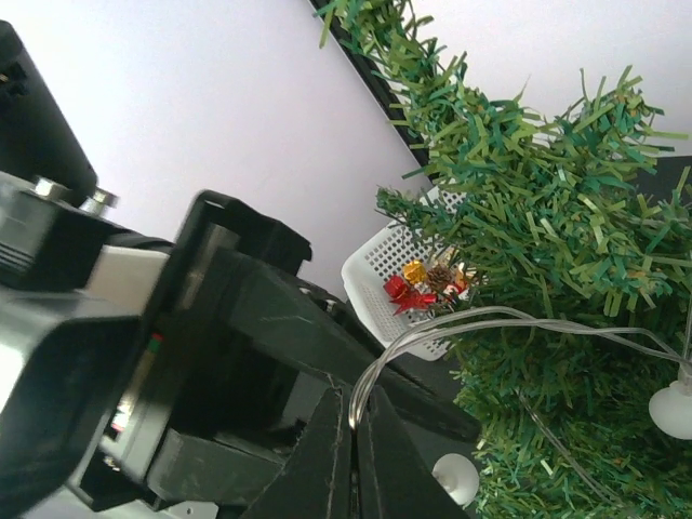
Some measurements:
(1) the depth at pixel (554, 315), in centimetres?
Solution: 17.2 centimetres from the camera.
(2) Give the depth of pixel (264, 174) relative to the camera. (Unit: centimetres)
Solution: Around 80.1 centimetres.
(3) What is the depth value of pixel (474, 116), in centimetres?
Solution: Maybe 12.3 centimetres.
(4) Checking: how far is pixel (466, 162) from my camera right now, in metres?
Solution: That's 0.144 metres.
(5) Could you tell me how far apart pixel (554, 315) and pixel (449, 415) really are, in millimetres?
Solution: Roughly 83 millimetres.
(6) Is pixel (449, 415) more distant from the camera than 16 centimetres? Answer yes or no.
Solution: no
